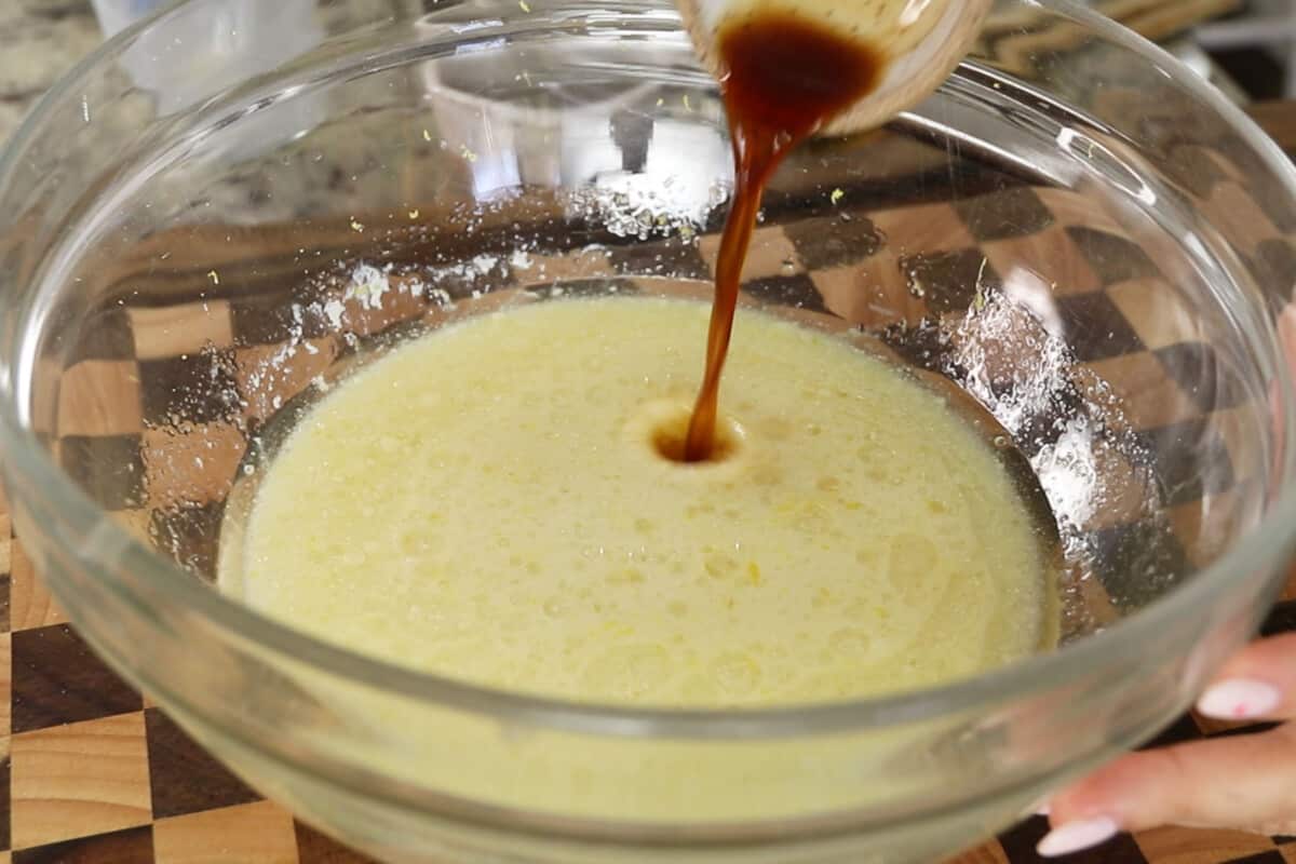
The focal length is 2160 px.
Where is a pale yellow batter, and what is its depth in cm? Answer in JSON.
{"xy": [630, 538], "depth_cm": 42.9}
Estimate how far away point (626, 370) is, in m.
0.482
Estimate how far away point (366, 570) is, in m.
0.424
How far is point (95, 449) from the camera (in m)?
0.405
